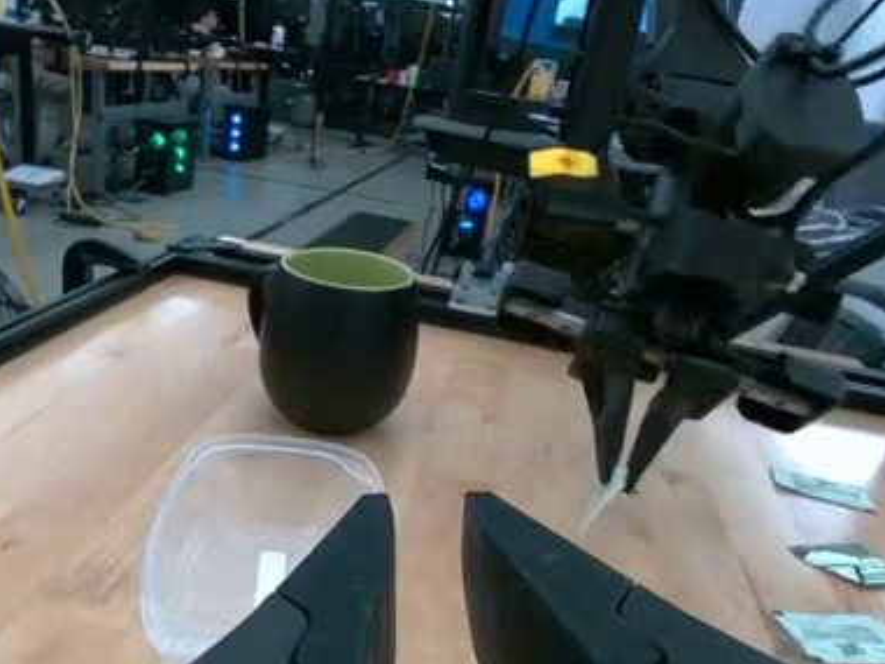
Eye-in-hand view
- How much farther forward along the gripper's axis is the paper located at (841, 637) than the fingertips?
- 20.9 cm.
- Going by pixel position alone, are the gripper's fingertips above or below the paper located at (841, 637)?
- Above.
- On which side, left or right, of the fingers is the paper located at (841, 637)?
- Right.
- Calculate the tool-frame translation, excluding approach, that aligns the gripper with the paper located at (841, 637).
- 23.0 cm to the right, then 18.8 cm down.
